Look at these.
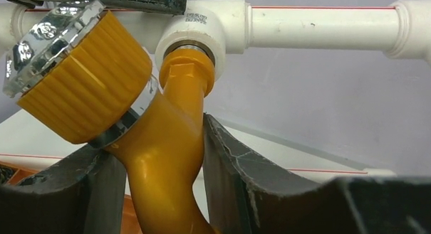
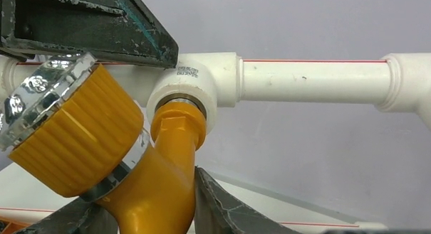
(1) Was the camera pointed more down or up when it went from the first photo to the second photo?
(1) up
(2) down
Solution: 1
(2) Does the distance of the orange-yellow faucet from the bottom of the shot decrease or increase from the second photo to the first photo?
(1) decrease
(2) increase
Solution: 2
